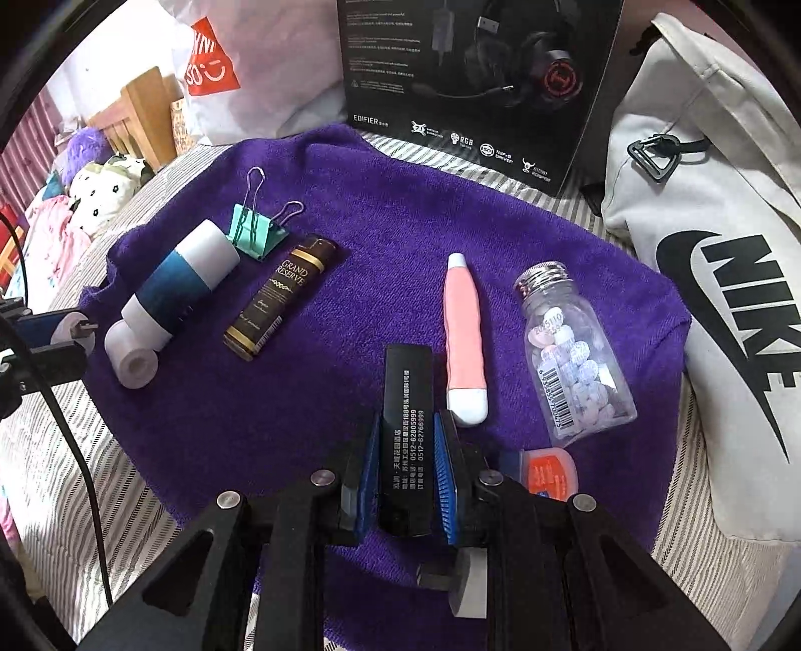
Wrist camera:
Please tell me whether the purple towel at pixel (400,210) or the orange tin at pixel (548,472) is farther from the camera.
The purple towel is more distant.
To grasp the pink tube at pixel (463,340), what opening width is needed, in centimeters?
Looks like 1.6 cm.
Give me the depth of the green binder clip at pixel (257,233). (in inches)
About 6.2 in.
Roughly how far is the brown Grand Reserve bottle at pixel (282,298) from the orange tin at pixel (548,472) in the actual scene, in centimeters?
It's about 14.0 cm.
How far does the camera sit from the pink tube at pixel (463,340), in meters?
About 0.130 m.
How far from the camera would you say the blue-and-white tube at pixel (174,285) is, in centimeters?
Close to 12.3 cm.
